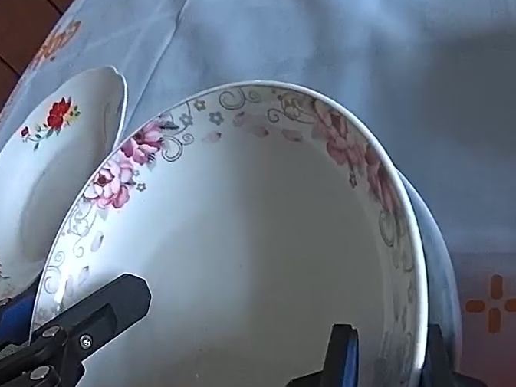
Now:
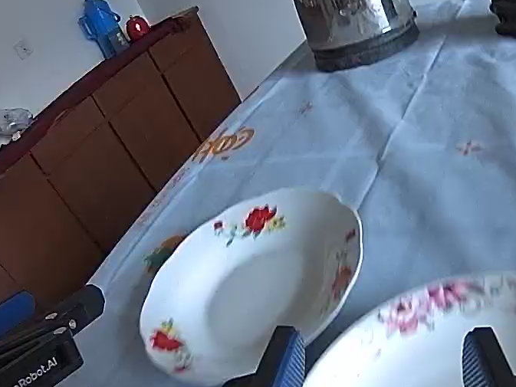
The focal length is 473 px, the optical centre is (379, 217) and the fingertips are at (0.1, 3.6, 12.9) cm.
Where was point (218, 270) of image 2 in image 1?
[30, 179]
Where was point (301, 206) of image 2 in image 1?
[89, 88]
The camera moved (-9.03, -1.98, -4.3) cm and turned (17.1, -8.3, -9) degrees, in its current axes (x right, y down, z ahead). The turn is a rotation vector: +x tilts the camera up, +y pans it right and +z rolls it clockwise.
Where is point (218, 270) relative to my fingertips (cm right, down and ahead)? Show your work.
In image 1: (30, 179)
Lens distortion: too large to triangulate
Estimated depth ≈ 36.4 cm
Right of the camera ≈ -12.9 cm
Down from the camera ≈ 4.3 cm
Offset = (right, down, depth) − fingertips = (-12.9, 4.3, 36.4) − (0.1, 3.6, 12.9) = (-13.0, 0.7, 23.5) cm
Would the fingertips close on that exact spot? no
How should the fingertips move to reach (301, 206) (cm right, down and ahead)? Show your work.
In image 1: (89, 88)
Lens distortion: too large to triangulate
Estimated depth ≈ 36.7 cm
Right of the camera = (x − centre x) × depth ÷ focal length = (301 − 379) × 36.7 ÷ 473 = -6.1 cm
Down from the camera = (y − centre y) × depth ÷ focal length = (206 − 217) × 36.7 ÷ 473 = -0.9 cm
Offset = (right, down, depth) − fingertips = (-6.1, -0.9, 36.7) − (0.1, 3.6, 12.9) = (-6.2, -4.5, 23.8) cm
Would the fingertips close on that exact spot? no
